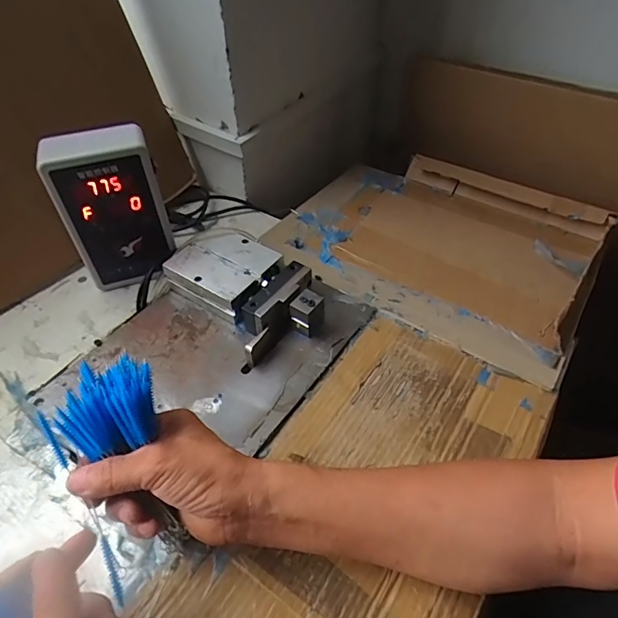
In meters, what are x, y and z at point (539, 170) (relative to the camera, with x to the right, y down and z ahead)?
(0.388, -0.232, 0.754)

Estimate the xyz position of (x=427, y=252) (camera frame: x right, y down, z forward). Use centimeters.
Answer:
(16.1, -7.7, 60.8)

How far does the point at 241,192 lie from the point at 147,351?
316 mm

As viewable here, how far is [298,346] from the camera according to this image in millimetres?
498

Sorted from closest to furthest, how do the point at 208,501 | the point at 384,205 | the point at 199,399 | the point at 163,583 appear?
the point at 208,501, the point at 163,583, the point at 199,399, the point at 384,205

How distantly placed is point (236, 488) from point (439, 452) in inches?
8.13

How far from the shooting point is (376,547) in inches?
12.50

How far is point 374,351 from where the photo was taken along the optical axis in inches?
19.72

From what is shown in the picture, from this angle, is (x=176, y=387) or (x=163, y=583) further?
(x=176, y=387)

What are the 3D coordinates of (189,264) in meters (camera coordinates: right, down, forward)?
(-0.143, -0.053, 0.537)

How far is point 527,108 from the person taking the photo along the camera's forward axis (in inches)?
26.20

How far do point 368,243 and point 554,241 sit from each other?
29.3 centimetres

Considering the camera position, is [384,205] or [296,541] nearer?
[296,541]

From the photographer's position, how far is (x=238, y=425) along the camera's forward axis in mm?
432

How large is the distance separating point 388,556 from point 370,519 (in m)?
0.034

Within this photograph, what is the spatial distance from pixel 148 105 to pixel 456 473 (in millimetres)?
621

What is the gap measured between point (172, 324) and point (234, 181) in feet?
0.920

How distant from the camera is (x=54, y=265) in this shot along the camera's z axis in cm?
58.9

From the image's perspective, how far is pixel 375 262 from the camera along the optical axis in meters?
0.600

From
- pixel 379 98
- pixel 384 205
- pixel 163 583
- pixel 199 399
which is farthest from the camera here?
pixel 379 98

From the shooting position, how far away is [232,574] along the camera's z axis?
0.351 metres

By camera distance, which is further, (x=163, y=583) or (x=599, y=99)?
(x=599, y=99)

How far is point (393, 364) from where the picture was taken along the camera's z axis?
489 millimetres
